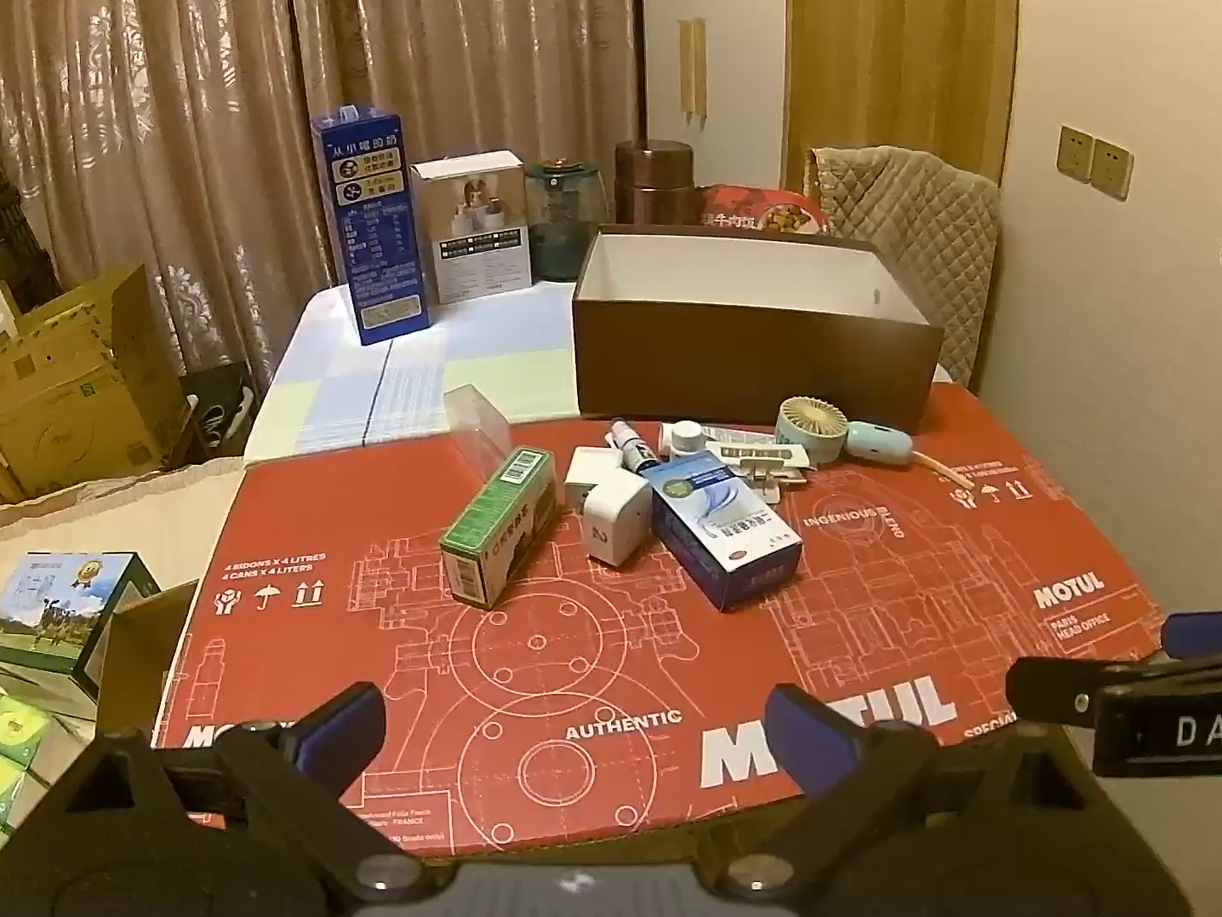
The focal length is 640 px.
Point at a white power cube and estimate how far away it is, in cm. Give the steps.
Position in the image: (615, 520)
Opposite edges: (605, 563), (627, 472)
Size in the image = sqrt((627 - 605)^2 + (563 - 472)^2) = 94 px
Real size ≈ 6.5 cm
Depth = focal length * real size / size in the image = 640 * 6.5 / 94 = 44.3 cm
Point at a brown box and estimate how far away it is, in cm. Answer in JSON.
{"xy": [705, 323], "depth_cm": 51.5}
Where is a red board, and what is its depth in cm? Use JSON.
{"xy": [601, 704], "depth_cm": 37.1}
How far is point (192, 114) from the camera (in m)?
1.189
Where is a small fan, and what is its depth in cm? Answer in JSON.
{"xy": [808, 424], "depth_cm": 51.2}
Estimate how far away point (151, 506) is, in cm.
96.3
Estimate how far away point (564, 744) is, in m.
0.352
